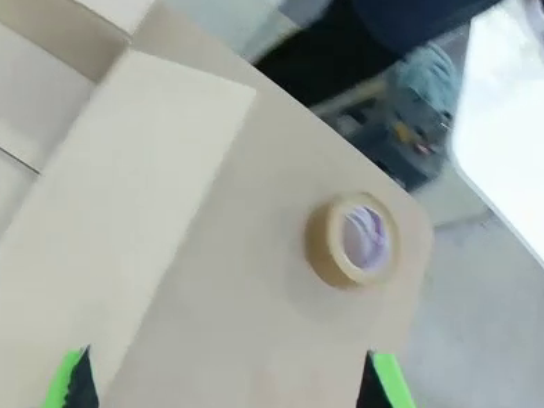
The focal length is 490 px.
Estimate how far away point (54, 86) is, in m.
0.505
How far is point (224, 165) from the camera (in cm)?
56.8
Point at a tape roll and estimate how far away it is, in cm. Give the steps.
Location: (349, 231)
Edges: (351, 195), (351, 285)
Apparent size = 285 - 195 = 90 px
Physical size ≈ 10.5 cm
Distance = focal length * physical size / apparent size = 490 * 10.5 / 90 = 57.2 cm
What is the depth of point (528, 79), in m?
0.935
